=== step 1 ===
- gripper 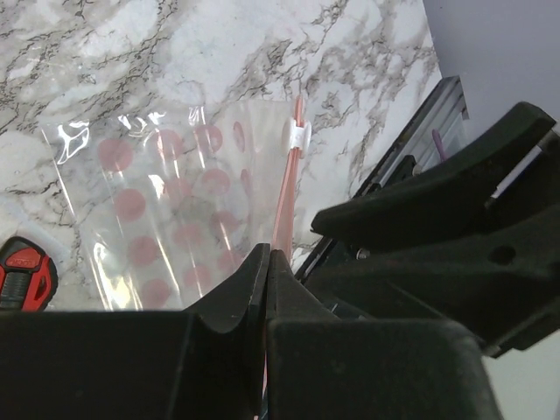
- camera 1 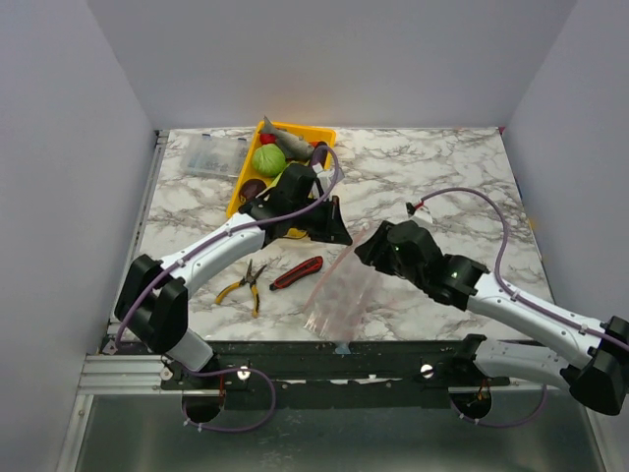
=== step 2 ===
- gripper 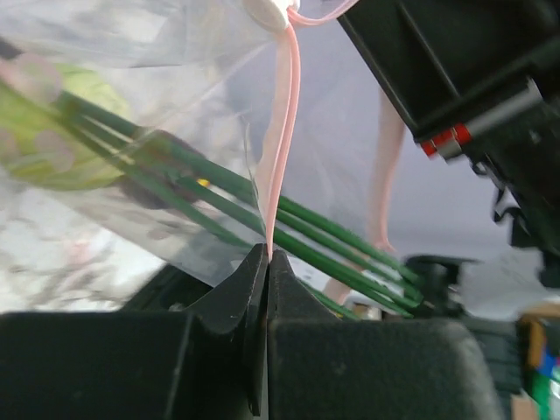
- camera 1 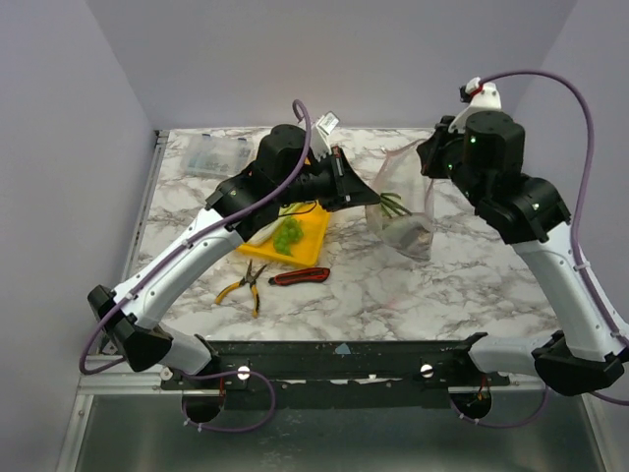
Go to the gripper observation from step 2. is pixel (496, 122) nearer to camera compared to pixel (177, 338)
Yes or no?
no
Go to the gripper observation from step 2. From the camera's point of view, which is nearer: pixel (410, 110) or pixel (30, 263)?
Measured from the camera, the closer of pixel (410, 110) and pixel (30, 263) is pixel (410, 110).
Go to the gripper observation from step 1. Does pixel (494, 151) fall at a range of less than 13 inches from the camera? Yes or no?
yes
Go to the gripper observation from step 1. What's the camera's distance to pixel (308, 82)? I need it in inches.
Along the camera's viewing axis, pixel (308, 82) is 15.2 inches out.
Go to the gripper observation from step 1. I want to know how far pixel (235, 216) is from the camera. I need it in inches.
The z-distance from the camera to pixel (235, 216) is 13.4 inches.
